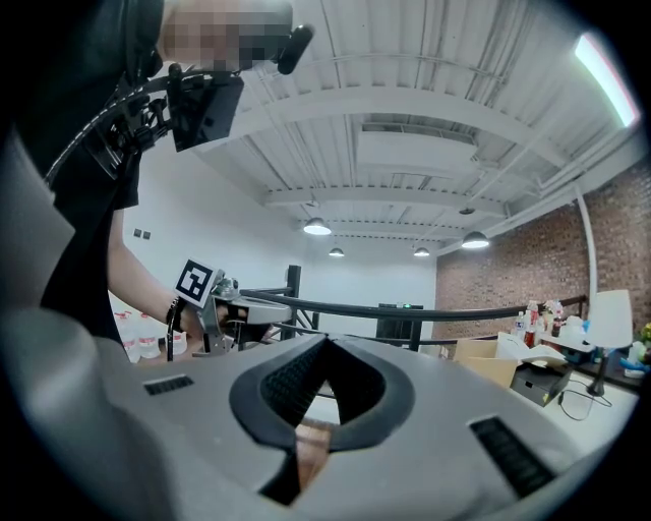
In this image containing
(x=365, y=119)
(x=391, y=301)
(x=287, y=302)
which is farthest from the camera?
(x=391, y=301)

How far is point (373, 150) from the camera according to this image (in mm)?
1523

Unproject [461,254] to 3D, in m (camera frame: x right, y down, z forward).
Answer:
(4.445, -0.098, 4.082)

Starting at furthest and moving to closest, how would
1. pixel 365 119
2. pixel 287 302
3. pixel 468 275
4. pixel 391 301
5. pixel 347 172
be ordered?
1. pixel 391 301
2. pixel 468 275
3. pixel 347 172
4. pixel 365 119
5. pixel 287 302

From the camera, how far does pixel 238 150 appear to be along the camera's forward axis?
1956 mm

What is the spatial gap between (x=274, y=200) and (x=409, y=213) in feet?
10.89

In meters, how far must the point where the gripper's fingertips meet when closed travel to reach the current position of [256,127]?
2.04

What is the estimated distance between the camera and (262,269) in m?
3.41

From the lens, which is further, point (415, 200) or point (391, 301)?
point (391, 301)

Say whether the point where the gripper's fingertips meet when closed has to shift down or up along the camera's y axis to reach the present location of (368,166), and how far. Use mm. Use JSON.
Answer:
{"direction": "up", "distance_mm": 1250}

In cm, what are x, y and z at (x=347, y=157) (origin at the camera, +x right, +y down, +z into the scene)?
(33.6, -155.1, 211.2)

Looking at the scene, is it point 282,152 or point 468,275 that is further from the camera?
point 468,275

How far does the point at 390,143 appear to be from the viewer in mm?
1396

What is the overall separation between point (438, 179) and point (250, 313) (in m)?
3.31

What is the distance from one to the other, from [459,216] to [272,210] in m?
4.89

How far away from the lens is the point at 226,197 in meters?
2.24

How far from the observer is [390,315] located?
0.97 metres

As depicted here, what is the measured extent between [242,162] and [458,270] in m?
6.45

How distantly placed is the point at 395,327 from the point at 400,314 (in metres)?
5.19

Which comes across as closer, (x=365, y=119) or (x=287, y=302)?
(x=287, y=302)

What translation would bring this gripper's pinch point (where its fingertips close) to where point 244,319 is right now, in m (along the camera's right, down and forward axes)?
(-0.115, 0.039, 0.101)

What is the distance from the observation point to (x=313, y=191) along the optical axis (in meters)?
2.95

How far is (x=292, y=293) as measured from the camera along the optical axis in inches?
86.36

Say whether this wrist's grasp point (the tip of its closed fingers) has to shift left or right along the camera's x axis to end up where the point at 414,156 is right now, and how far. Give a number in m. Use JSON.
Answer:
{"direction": "right", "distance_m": 1.069}

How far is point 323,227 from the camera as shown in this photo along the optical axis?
2529 millimetres

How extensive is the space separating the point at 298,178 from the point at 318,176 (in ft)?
1.33

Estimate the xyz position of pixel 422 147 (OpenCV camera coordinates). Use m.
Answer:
(1.087, -1.242, 1.332)
